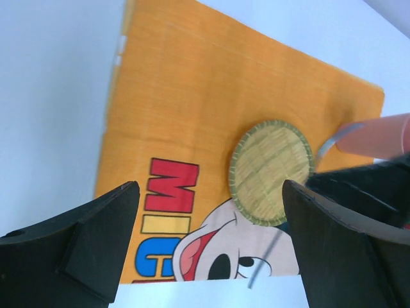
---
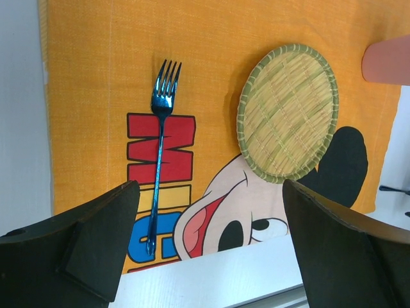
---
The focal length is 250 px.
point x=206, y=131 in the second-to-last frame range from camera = 0.383 m
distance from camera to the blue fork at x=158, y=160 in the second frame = 0.268 m
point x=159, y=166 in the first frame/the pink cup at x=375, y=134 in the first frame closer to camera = Point x=159, y=166 in the first frame
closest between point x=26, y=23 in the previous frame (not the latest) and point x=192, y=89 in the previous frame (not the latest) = Point x=26, y=23 in the previous frame (not the latest)
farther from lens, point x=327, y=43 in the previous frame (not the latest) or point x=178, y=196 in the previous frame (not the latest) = Point x=327, y=43 in the previous frame (not the latest)
